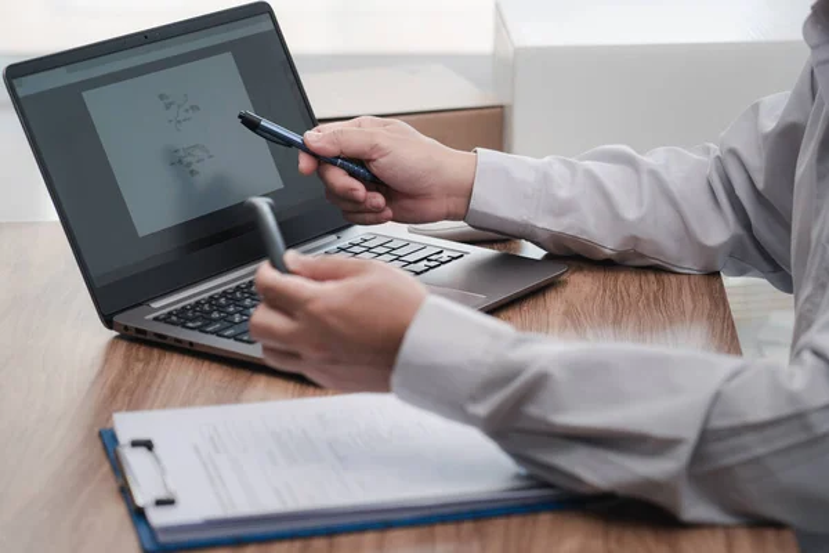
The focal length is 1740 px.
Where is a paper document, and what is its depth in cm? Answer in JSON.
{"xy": [314, 456], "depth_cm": 110.1}
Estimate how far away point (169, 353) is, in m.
1.28
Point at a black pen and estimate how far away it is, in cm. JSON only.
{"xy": [300, 144], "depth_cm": 138.7}
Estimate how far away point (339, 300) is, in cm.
107.1
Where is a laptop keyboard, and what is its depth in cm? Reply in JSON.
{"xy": [246, 297], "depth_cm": 133.0}
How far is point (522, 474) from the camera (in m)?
1.08
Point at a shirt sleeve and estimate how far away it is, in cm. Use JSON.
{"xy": [661, 197], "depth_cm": 147.2}
